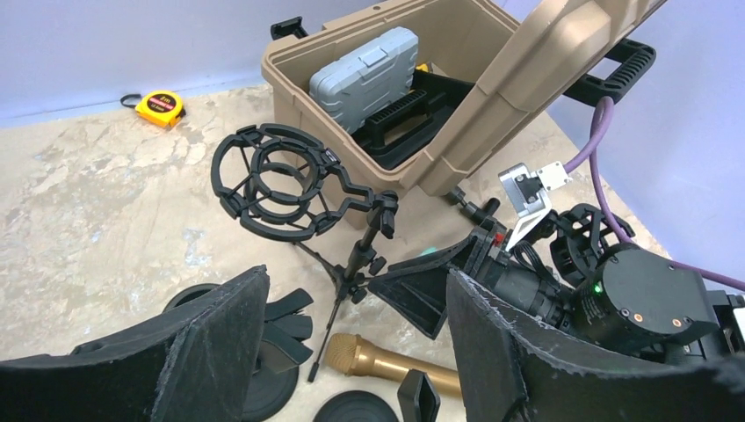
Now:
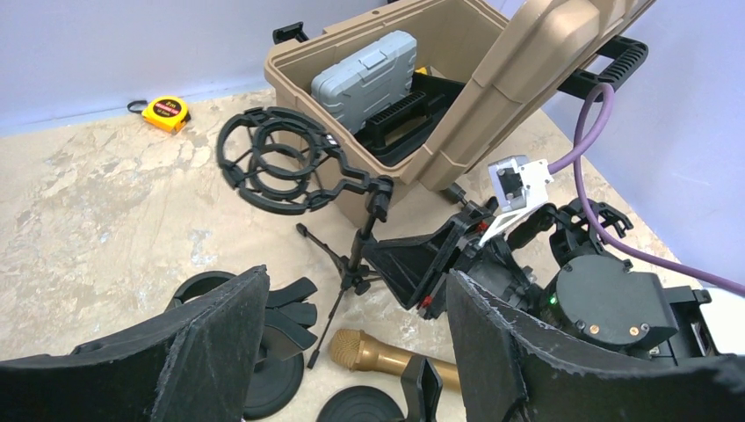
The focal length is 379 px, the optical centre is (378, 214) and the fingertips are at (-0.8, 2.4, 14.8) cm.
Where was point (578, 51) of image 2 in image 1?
[588, 60]
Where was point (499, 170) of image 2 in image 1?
[517, 177]
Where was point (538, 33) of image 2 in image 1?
[548, 41]
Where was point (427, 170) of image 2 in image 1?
[427, 176]
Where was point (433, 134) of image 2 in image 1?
[435, 139]
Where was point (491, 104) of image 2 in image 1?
[496, 111]
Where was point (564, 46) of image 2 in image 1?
[574, 55]
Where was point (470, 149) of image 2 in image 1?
[472, 156]
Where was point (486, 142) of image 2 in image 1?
[489, 149]
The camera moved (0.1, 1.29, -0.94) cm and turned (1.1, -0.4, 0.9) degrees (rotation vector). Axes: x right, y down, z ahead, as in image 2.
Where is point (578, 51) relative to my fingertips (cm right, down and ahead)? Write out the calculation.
In image 1: (588, 60)
Lens distortion: small
Without the rotation = (588, 60) rotated by (-1.1, 0.4, -0.9) degrees = (587, 65)
Parallax in y = 65 - 51 = 14 px
Pixels from centre = 65 - 214 = -149 px
Depth = (focal length * move down - pixels from centre * move ahead) / parallax = (379 * 1.29 - (-149) * (-0.94)) / 14 = (488.91 - 140.06) / 14 = 348.85 / 14 = 24.9 cm
Right of the camera ~ 13.3 cm
Down from the camera ~ -10.8 cm
Offset = (right, down, depth) - fingertips = (13.3, -10.8, 24.9) - (-0.8, 2.4, 14.8) = (14.1, -13.2, 10.1) cm
If I closed now, would that point be between the fingertips? no
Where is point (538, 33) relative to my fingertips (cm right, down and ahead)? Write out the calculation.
In image 1: (548, 41)
Lens distortion: small
Without the rotation = (548, 41) rotated by (-1.1, 0.4, -0.9) degrees = (547, 47)
Parallax in y = 47 - 33 = 14 px
Pixels from centre = 47 - 214 = -167 px
Depth = (focal length * move down - pixels from centre * move ahead) / parallax = (379 * 1.29 - (-167) * (-0.94)) / 14 = (488.91 - 156.98) / 14 = 331.93 / 14 = 23.7 cm
Right of the camera ~ 10.2 cm
Down from the camera ~ -11.4 cm
Offset = (right, down, depth) - fingertips = (10.2, -11.4, 23.7) - (-0.8, 2.4, 14.8) = (11.0, -13.8, 8.9) cm
If I closed now, would that point be between the fingertips? no
